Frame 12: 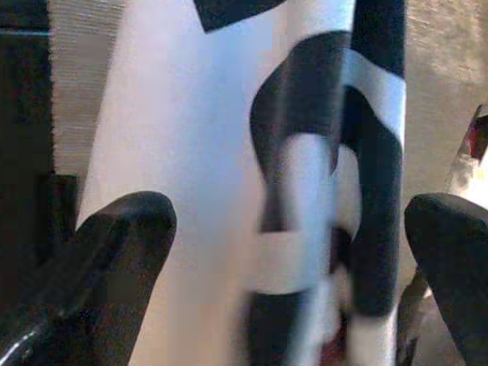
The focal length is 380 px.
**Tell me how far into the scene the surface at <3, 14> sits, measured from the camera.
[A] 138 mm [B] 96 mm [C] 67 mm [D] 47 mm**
[A]

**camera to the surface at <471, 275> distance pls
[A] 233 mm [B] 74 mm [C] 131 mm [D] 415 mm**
[B]

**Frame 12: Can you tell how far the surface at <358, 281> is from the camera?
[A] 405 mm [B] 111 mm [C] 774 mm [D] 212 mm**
[B]

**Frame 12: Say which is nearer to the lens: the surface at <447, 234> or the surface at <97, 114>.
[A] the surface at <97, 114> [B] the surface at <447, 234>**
[B]

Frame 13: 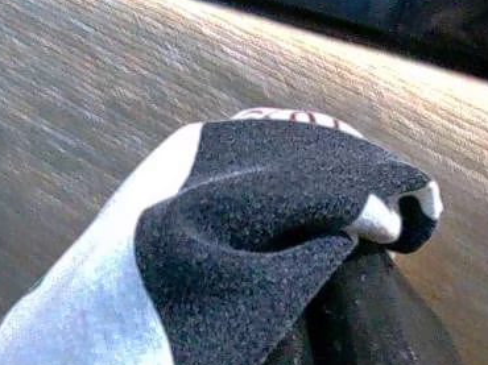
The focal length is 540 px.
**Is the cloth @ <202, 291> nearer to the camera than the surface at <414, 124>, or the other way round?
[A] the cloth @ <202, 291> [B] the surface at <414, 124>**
[A]

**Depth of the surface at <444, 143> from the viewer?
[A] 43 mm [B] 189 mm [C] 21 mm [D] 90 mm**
[D]

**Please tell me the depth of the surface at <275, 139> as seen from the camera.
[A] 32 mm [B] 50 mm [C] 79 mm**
[C]

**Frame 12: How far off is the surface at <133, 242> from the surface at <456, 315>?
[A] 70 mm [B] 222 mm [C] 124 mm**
[A]

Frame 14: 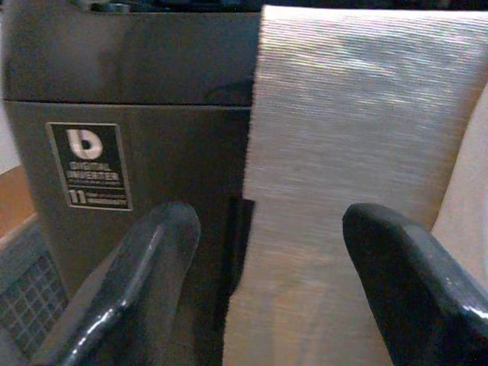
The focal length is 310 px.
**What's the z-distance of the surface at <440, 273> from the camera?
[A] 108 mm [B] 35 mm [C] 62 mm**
[C]

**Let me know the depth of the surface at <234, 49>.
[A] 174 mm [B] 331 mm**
[A]

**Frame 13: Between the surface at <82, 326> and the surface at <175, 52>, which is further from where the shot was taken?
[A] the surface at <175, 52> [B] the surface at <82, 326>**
[A]

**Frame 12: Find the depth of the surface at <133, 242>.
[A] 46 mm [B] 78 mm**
[B]

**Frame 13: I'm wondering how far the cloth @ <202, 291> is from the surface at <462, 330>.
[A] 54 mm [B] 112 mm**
[A]

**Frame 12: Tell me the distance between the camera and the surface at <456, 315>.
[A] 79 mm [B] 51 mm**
[A]

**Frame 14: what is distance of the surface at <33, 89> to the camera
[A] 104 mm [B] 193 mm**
[B]

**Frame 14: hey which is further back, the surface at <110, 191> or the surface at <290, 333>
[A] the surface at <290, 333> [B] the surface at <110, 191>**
[A]

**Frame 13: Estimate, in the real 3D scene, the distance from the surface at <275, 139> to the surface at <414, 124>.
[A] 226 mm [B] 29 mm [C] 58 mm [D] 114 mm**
[B]

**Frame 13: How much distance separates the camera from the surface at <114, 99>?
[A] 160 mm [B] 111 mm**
[B]

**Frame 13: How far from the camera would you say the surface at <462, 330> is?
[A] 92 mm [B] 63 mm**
[A]

